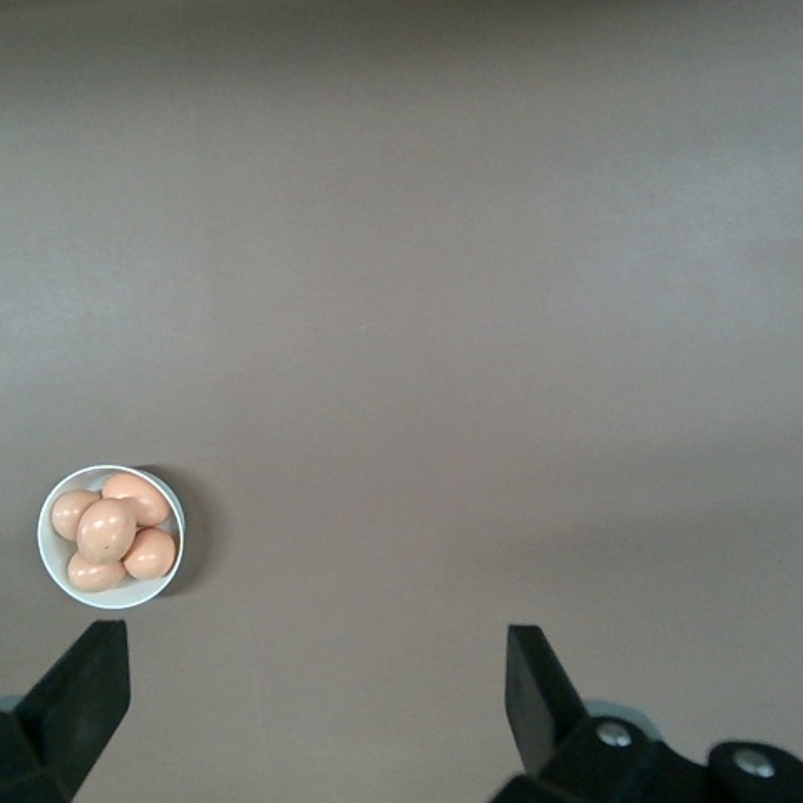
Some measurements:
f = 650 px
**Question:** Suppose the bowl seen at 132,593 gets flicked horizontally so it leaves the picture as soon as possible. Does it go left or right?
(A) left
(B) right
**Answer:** A

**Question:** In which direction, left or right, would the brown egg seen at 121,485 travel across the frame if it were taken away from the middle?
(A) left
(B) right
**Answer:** A

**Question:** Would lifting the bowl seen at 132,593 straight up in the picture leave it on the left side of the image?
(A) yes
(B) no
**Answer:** A

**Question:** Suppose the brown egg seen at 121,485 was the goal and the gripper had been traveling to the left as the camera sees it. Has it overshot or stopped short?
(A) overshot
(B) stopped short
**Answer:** B

